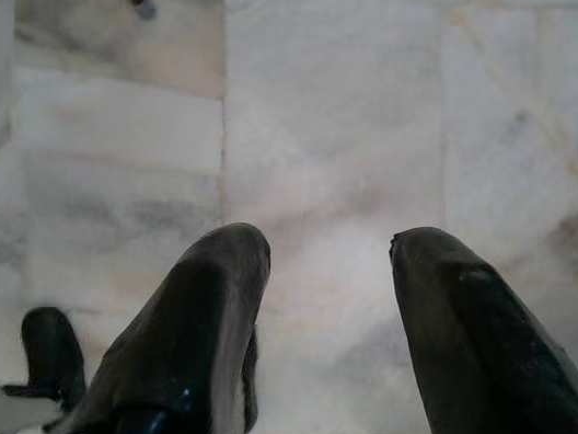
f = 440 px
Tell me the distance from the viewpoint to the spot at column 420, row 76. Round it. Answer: ~65 cm.
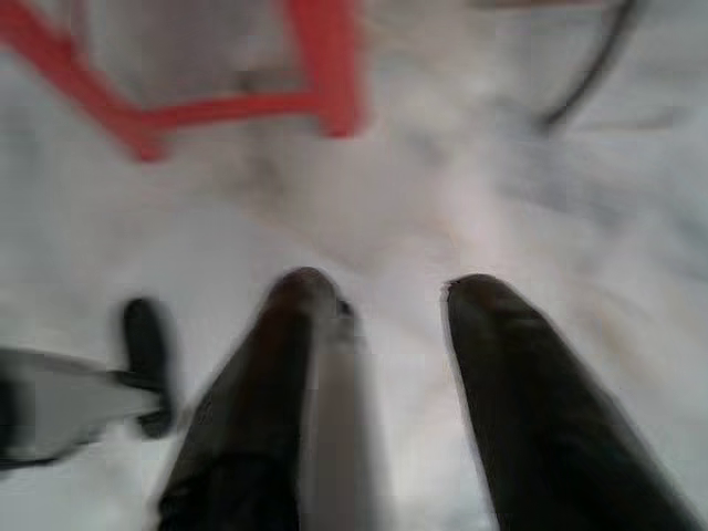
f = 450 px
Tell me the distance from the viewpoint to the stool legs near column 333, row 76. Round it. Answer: ~45 cm.
